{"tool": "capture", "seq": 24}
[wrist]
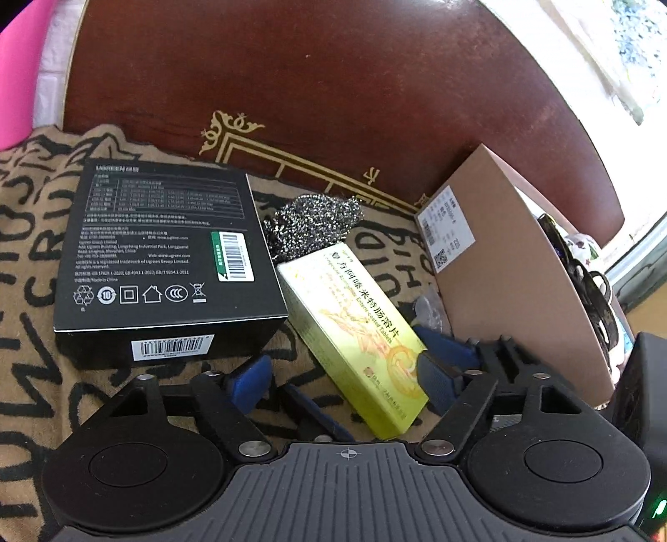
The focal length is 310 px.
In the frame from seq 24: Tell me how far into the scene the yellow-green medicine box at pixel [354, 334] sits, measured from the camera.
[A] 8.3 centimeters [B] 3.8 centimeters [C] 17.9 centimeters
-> C
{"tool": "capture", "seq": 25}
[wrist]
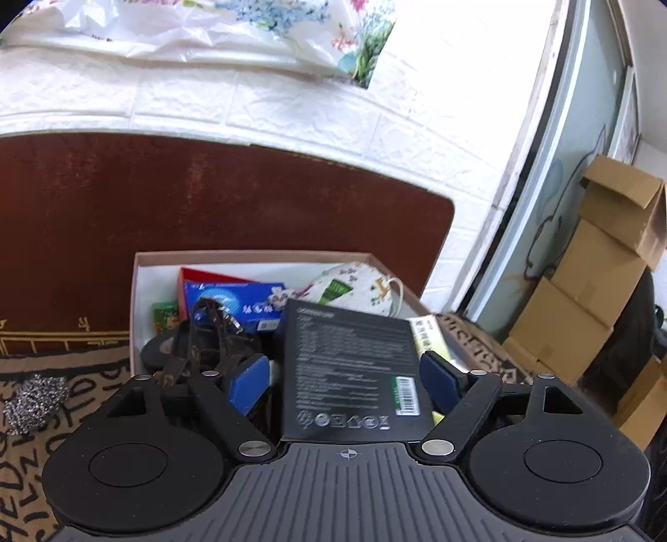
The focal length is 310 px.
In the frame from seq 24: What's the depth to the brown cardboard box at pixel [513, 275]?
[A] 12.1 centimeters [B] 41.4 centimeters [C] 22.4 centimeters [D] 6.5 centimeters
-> C
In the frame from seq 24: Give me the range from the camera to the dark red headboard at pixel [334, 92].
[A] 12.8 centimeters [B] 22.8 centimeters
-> B
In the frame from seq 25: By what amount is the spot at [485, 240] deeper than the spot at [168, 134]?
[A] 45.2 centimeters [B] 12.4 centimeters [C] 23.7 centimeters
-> A
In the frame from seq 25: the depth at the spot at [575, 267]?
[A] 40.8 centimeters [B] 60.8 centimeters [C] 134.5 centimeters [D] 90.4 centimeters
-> D
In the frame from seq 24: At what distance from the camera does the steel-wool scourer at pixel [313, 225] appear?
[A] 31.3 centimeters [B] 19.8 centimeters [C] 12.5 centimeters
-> B
